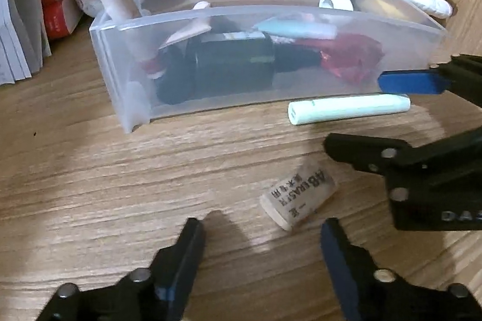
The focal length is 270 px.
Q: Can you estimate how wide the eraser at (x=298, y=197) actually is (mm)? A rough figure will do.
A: 23 mm
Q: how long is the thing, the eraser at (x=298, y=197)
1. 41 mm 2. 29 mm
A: 1
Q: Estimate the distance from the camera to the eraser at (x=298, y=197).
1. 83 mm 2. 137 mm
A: 2
